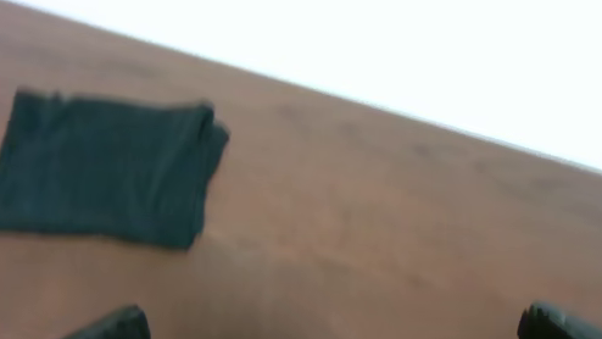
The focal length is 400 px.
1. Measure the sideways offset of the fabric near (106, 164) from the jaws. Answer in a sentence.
The lateral shift required before the jaws line up with the fabric is 19.4cm to the left.
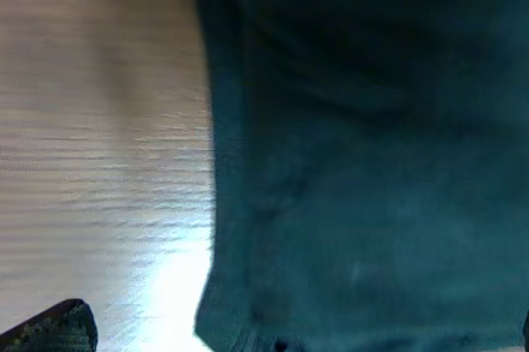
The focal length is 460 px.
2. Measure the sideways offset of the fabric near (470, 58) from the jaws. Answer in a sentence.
The lateral shift required before the jaws line up with the fabric near (470, 58) is 5.5cm to the right.
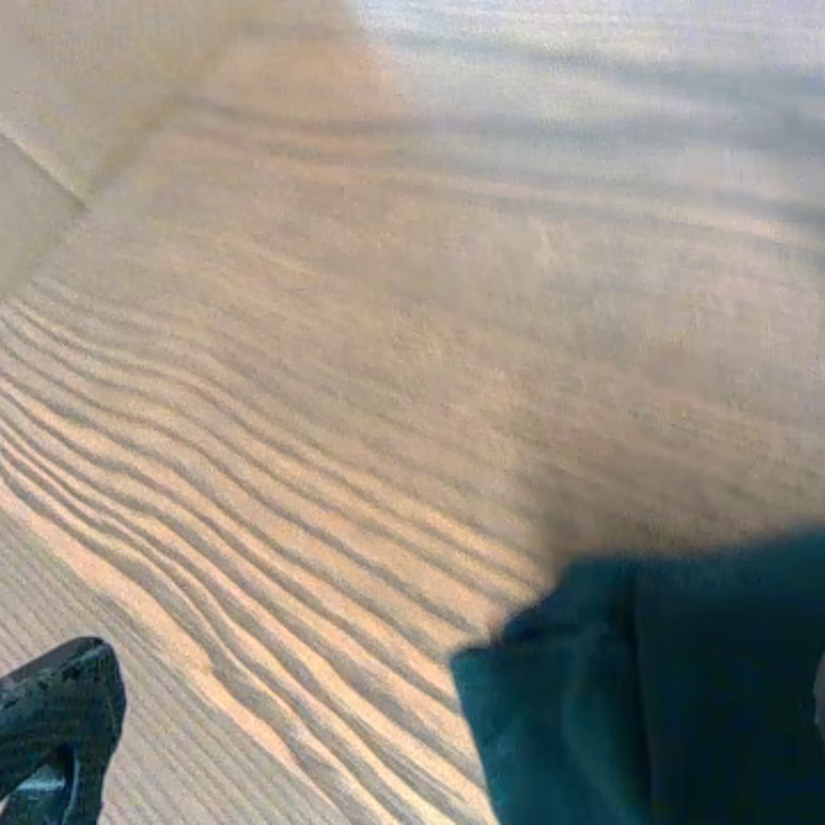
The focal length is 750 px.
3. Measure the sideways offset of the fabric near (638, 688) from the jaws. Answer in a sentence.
The lateral shift required before the jaws line up with the fabric is 4.0cm to the right.
